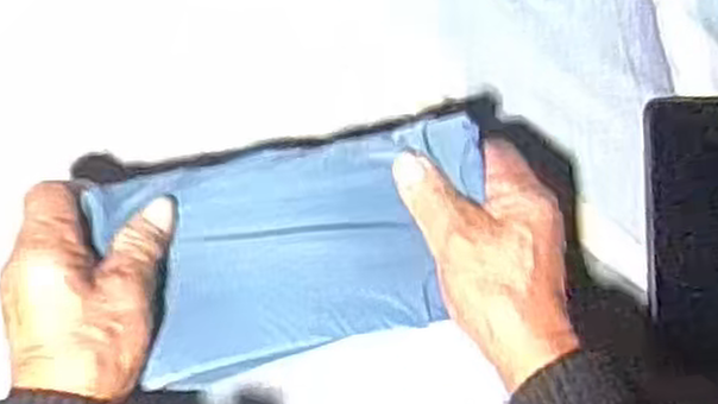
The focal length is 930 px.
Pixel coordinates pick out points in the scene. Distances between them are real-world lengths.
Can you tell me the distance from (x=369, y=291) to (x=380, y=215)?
4.1 cm

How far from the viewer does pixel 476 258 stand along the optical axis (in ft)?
1.54

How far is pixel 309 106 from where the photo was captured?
57.9 cm

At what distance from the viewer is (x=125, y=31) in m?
0.56

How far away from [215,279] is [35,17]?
7.67 inches

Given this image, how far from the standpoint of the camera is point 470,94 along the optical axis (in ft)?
1.87

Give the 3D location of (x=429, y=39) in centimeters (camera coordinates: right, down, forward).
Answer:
(4.4, -10.1, 57.9)

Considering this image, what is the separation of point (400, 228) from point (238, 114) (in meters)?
0.14

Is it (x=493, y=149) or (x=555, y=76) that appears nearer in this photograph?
(x=493, y=149)

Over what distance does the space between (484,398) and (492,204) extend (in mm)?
137

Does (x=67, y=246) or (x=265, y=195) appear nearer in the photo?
(x=67, y=246)

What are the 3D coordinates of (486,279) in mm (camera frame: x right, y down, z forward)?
(64, 39, 467)

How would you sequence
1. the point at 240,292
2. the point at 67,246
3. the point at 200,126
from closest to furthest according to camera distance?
1. the point at 67,246
2. the point at 240,292
3. the point at 200,126

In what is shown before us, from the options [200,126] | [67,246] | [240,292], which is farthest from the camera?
[200,126]

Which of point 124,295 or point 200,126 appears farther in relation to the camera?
point 200,126

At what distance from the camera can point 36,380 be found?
423 millimetres

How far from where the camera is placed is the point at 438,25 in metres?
0.58

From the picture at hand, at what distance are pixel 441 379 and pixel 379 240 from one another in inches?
4.62

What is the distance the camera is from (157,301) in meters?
0.47

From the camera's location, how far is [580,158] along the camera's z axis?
579mm

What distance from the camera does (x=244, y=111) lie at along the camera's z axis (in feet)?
1.88

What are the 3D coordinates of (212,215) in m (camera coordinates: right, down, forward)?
(-0.079, 0.007, 0.492)

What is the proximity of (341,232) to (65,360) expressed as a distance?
0.16 meters
